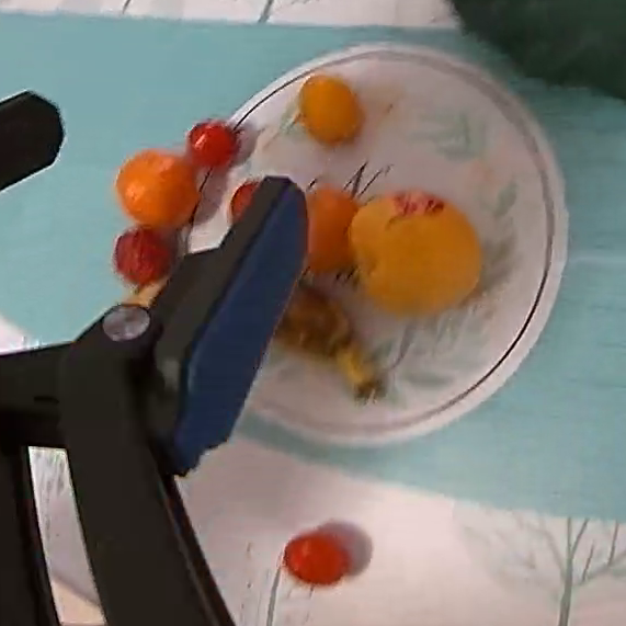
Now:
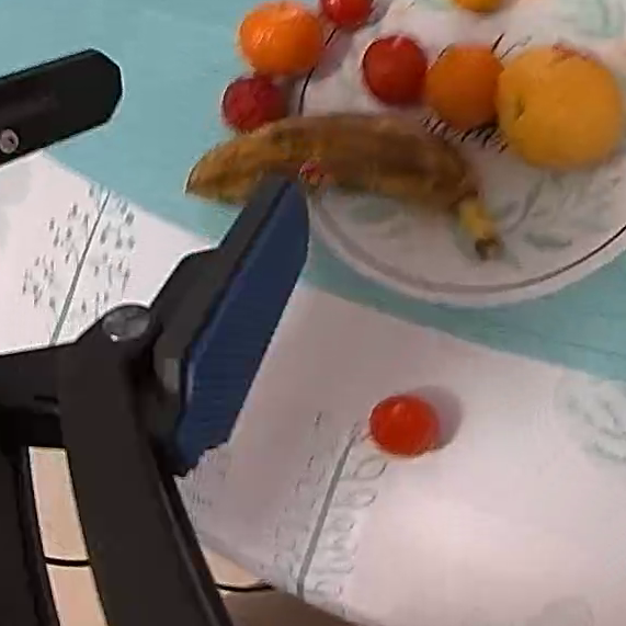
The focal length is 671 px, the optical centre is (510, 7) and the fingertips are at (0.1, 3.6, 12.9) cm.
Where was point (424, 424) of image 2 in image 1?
[336, 555]
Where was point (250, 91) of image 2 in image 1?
[136, 245]
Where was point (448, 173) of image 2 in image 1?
[319, 323]
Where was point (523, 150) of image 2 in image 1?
[382, 298]
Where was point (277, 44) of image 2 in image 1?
[152, 199]
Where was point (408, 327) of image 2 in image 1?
[308, 467]
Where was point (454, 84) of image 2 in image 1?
[316, 227]
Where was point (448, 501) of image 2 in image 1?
[371, 624]
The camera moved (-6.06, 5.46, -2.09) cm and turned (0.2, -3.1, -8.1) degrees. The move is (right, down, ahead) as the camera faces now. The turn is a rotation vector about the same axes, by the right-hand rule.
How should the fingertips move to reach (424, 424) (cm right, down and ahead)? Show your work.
In image 1: (336, 555)
Lens distortion: too large to triangulate
Depth by eye ≈ 22.1 cm
Right of the camera ≈ -3.3 cm
Down from the camera ≈ 16.1 cm
From the fingertips = (right, down, depth) − fingertips = (-3.3, 16.1, 22.1) − (0.1, 3.6, 12.9) = (-3.4, 12.5, 9.2) cm
Between the fingers? no
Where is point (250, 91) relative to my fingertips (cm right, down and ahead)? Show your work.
In image 1: (136, 245)
Lens distortion: too large to triangulate
Depth by eye ≈ 31.6 cm
Right of the camera ≈ -13.0 cm
Down from the camera ≈ 4.2 cm
From the fingertips = (right, down, depth) − fingertips = (-13.0, 4.2, 31.6) − (0.1, 3.6, 12.9) = (-13.1, 0.6, 18.7) cm
Between the fingers? no
